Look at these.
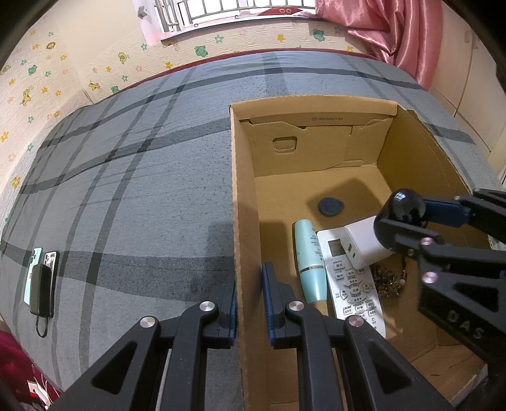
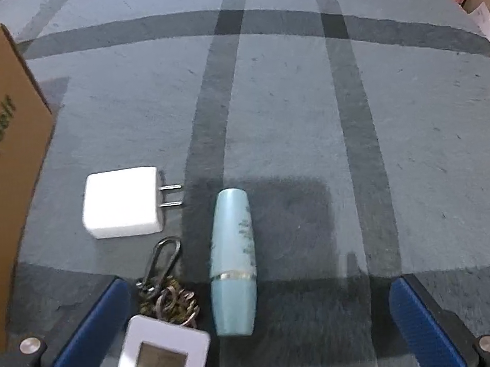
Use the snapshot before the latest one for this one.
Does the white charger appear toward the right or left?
Right.
